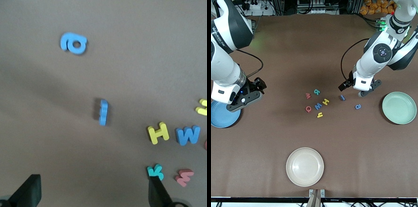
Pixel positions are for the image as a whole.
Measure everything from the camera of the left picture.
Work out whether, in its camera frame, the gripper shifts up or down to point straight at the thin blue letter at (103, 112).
Up

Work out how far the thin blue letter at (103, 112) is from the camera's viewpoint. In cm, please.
26.6 cm

